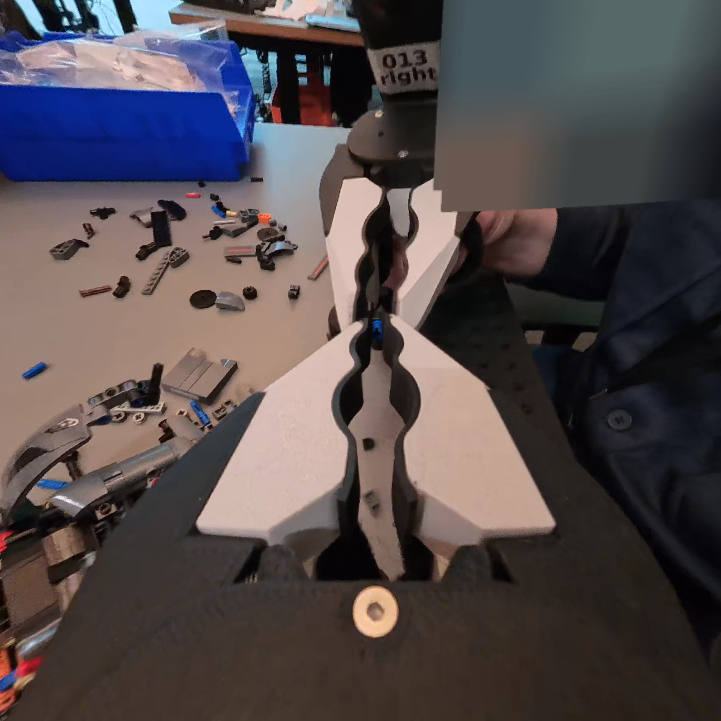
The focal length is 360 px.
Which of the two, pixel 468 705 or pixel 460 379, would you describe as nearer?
pixel 468 705

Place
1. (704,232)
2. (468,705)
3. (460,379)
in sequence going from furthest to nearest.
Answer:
1. (704,232)
2. (460,379)
3. (468,705)

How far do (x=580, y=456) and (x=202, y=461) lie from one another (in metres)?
0.274

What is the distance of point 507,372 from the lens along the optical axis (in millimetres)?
285

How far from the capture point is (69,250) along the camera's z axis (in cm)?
37.7

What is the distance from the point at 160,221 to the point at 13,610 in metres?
0.367

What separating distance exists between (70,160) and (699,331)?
0.631 metres

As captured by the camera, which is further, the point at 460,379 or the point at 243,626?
the point at 460,379

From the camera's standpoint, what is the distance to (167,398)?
0.283m

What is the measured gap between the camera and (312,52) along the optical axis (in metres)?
1.382

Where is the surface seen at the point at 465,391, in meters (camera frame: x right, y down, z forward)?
(0.028, 0.008, 0.094)

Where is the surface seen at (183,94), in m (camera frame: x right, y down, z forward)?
(-0.187, -0.283, 0.397)

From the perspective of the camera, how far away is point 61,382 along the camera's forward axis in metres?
0.288

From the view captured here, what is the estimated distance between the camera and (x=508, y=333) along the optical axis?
31.2cm

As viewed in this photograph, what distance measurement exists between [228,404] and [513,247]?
26.4 cm

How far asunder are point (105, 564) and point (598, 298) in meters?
0.427

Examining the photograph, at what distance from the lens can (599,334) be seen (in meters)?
0.276

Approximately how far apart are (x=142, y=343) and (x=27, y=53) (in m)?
0.336

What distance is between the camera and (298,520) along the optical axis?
6.6 cm

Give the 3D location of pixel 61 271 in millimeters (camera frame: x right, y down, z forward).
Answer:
(-286, -86, 366)

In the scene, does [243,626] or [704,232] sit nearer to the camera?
[243,626]

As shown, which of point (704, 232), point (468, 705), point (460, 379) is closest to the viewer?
point (468, 705)

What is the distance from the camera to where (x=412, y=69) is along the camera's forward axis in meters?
0.195
